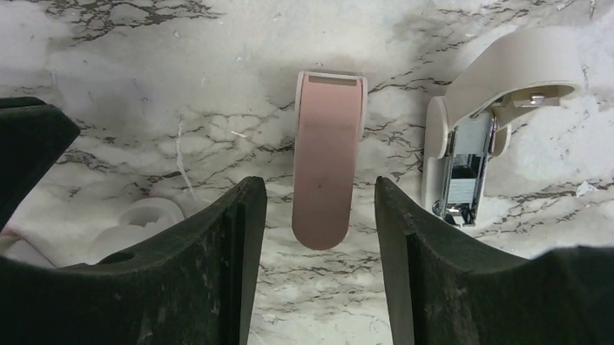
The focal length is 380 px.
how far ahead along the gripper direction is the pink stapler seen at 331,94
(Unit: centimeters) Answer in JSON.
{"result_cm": 1.9}
